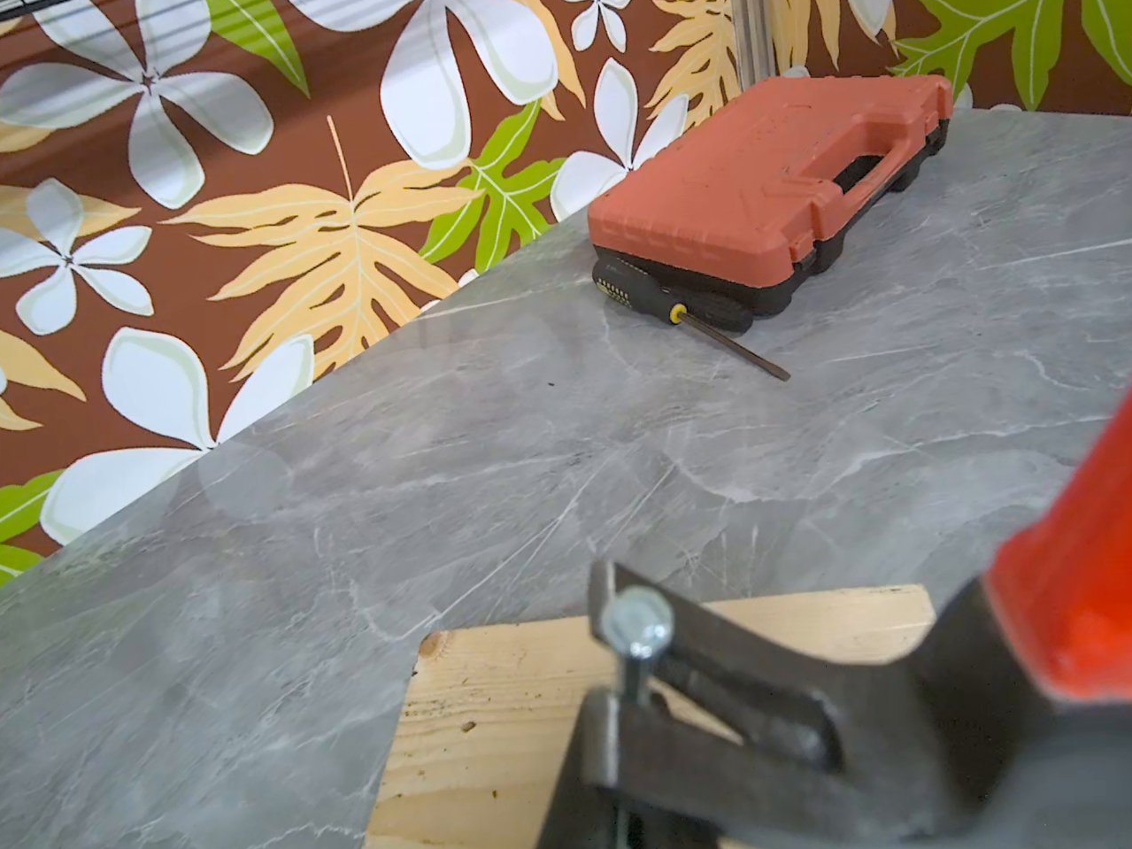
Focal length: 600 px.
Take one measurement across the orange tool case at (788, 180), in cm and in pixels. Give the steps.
True span ≈ 27.9 cm
Endpoints: (657, 278), (929, 76)
Apparent span = sqrt((929 - 657)^2 + (278 - 76)^2) = 339 px
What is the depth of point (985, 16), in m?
0.576
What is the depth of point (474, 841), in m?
0.194
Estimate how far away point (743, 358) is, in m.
0.392
